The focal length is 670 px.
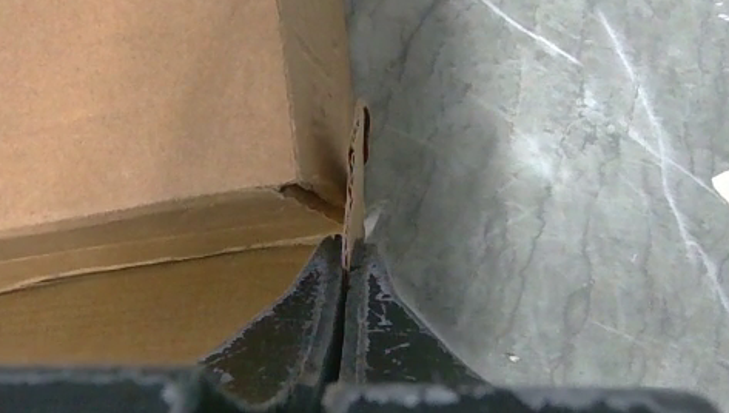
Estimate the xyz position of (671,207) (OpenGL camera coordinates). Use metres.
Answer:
(0.077, 0.000, -0.164)

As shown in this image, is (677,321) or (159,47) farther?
(677,321)

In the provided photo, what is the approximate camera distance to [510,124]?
0.174m

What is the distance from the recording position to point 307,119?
0.419ft

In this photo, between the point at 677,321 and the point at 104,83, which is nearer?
the point at 104,83

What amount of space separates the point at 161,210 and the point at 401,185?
0.237ft

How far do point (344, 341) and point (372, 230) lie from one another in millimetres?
87

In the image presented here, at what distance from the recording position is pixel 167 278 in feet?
0.589

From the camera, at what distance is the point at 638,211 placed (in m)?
0.165

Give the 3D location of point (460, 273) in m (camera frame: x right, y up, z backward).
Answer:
(0.025, -0.017, -0.172)

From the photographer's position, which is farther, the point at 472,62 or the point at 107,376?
the point at 472,62

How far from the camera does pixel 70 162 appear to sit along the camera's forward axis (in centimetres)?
12.6

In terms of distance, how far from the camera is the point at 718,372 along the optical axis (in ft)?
0.518

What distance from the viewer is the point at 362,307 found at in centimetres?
10.2

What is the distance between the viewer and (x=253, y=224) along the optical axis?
14.5cm

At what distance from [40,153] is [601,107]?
0.131m

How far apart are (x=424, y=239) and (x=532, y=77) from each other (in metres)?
0.052

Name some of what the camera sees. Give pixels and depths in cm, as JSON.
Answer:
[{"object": "box", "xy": [8, 34], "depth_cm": 13.3}]
